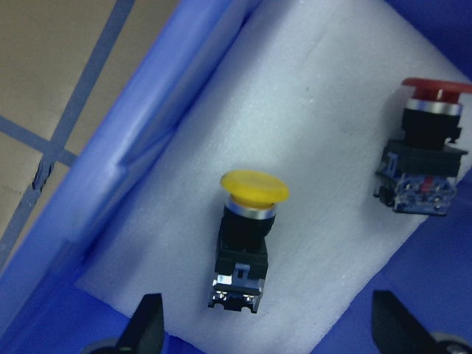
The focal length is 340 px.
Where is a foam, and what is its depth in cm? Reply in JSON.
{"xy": [302, 103], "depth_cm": 20.2}
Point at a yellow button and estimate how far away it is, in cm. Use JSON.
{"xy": [256, 189], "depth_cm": 17.3}
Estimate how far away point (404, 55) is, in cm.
20.5
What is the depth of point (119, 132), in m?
0.098
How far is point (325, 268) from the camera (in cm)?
22.8
